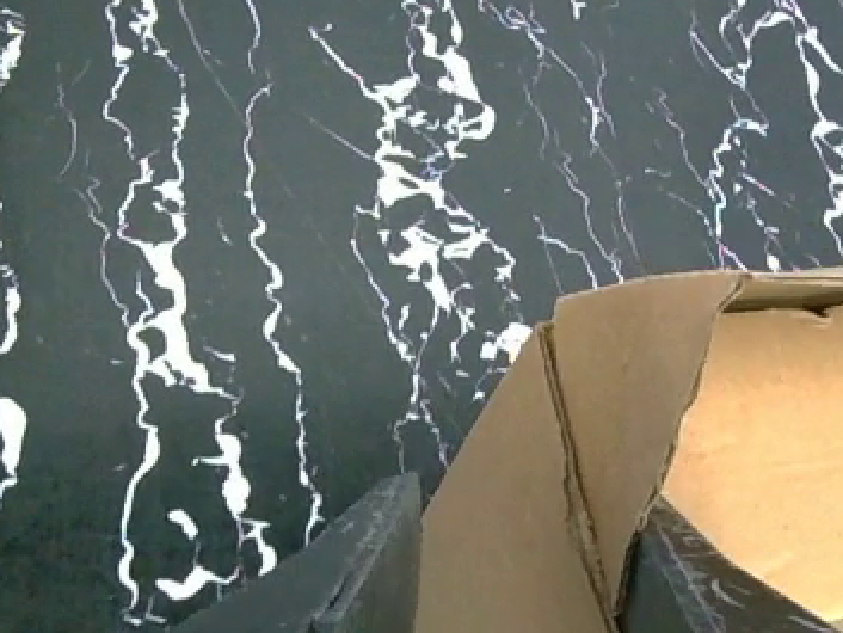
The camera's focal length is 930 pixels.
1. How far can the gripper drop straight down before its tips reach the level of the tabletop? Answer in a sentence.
The fingertips are 7.1in off the tabletop.
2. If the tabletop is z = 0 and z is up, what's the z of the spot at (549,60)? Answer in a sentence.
The spot at (549,60) is 0.0in above the tabletop.
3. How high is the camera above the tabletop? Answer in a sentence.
The camera is 12.5in above the tabletop.
